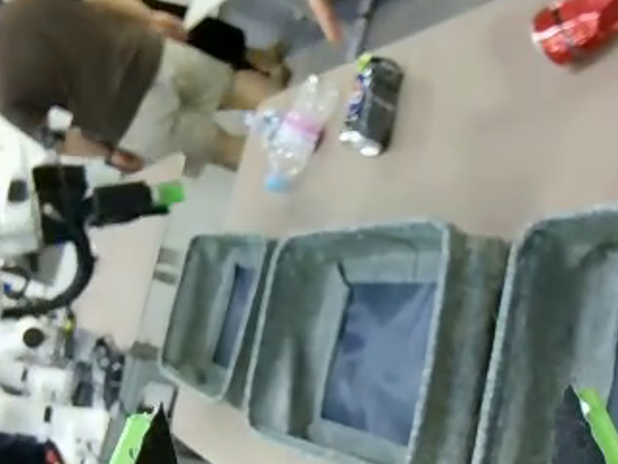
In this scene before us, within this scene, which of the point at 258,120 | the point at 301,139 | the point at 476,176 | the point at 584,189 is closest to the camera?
the point at 584,189

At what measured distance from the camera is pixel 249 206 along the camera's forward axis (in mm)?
1144

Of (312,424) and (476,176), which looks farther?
(312,424)

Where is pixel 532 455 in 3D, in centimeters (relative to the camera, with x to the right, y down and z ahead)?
(15.3, 15.4, 45.2)

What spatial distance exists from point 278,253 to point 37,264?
0.28 meters

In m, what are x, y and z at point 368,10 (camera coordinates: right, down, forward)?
(0.268, -1.003, 3.081)

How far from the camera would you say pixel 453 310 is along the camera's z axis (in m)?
0.53

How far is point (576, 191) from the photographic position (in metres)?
0.54

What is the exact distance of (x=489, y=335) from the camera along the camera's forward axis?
541 mm

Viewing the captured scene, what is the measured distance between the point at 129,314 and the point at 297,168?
1.18m

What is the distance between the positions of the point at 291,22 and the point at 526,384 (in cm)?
361.4

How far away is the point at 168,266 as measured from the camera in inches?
77.81

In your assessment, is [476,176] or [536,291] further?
[476,176]

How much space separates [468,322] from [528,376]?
0.09m

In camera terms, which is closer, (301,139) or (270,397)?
(270,397)

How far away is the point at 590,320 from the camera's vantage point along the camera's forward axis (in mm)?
471

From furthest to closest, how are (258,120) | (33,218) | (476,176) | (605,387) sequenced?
1. (258,120)
2. (33,218)
3. (476,176)
4. (605,387)

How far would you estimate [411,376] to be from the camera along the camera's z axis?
0.65 metres

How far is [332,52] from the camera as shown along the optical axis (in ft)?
10.56

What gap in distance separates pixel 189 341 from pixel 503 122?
0.64 meters

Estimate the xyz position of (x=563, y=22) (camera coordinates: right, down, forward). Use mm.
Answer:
(209, -174, 539)

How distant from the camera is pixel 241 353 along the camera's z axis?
2.703 feet

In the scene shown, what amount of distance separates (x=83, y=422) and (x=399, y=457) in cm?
154.0
